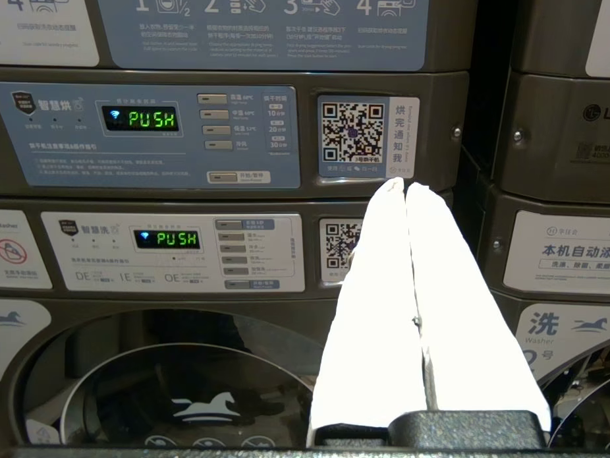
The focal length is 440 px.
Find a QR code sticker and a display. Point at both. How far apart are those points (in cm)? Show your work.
QR code sticker: at (352, 119), depth: about 43.2 cm
Display: at (126, 117), depth: about 41.5 cm
Difference in the image plane: about 21.6 cm
Depth difference = 43.2 - 41.5 = 1.7 cm
Straight-line distance = sqrt(difference in the image plane^2 + depth difference^2) = sqrt(21.6^2 + 1.7^2) = 21.7 cm
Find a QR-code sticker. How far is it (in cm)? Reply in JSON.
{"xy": [340, 229], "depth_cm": 49.0}
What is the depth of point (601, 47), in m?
0.399
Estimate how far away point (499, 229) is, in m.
0.518
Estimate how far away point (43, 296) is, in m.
0.527
